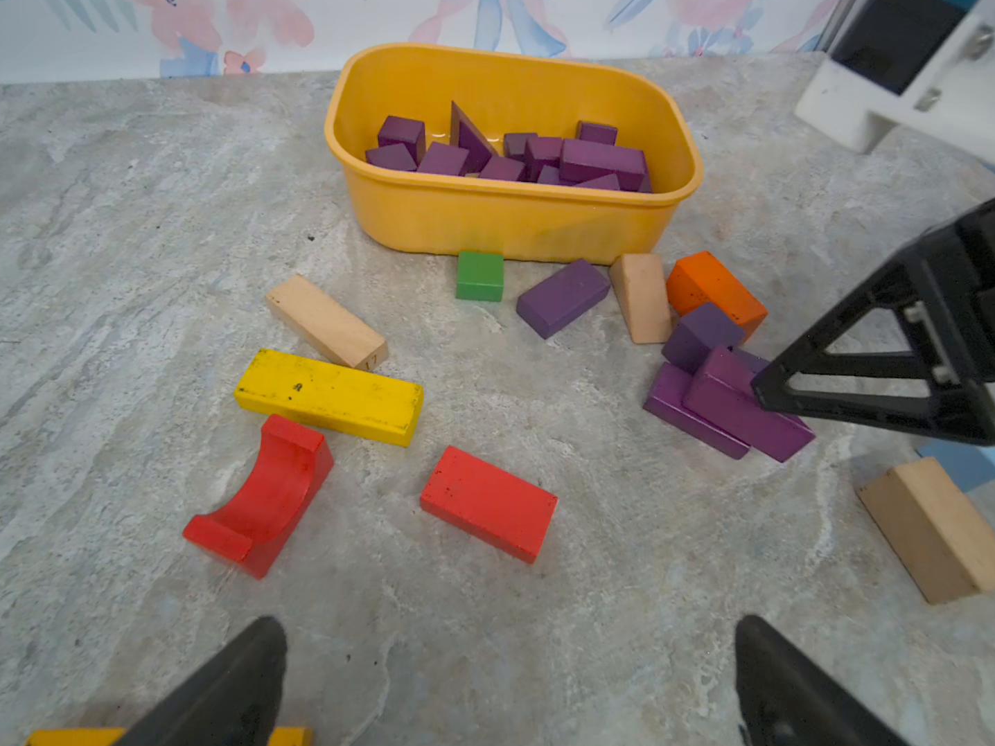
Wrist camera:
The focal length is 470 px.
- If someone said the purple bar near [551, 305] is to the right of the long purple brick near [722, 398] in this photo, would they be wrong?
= yes
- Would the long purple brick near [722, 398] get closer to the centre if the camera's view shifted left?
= no
